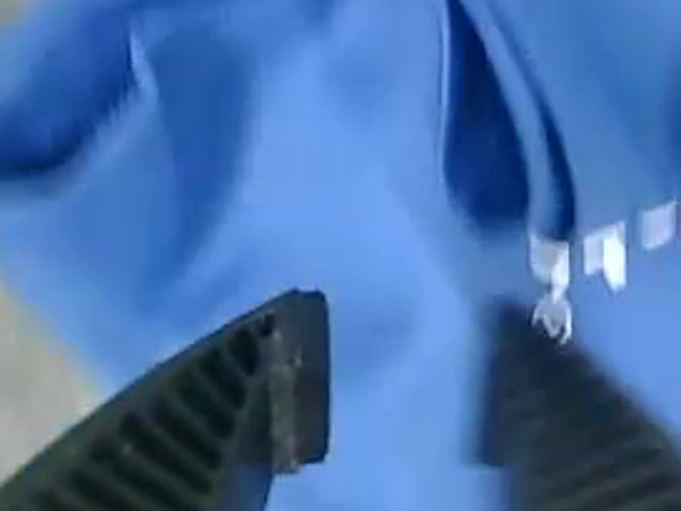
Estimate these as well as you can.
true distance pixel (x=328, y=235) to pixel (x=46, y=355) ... 2.5 inches.
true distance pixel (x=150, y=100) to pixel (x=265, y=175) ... 0.9 inches.
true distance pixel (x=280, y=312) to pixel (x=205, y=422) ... 0.8 inches.
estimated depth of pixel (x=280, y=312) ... 5.0 inches.
